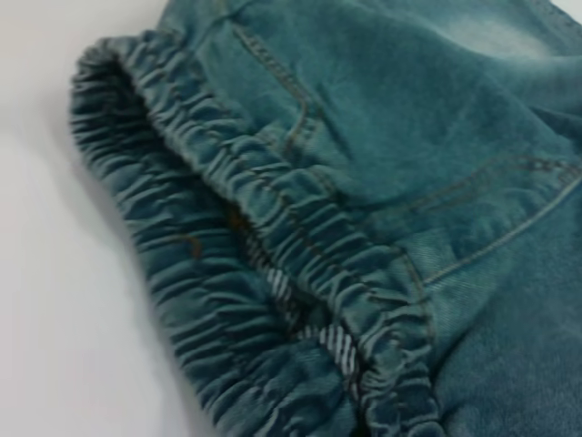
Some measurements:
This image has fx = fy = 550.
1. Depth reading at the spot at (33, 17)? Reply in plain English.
Depth: 27.5 cm.
